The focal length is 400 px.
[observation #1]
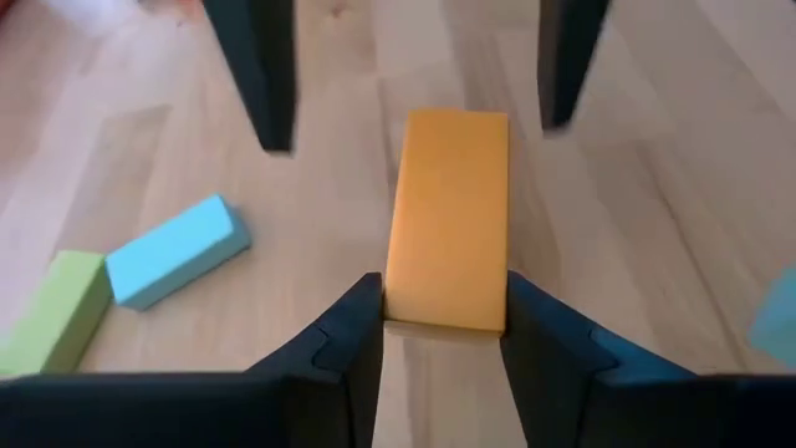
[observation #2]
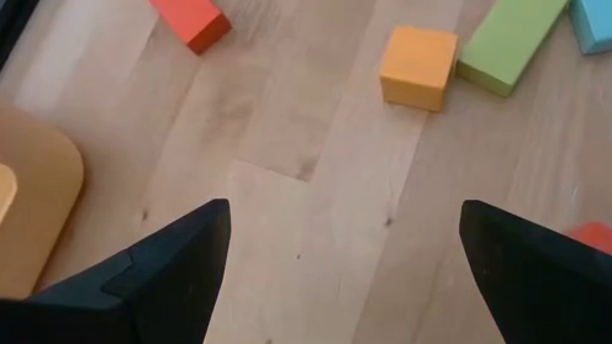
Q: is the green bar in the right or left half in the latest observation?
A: Right
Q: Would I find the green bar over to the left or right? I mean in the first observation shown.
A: Left
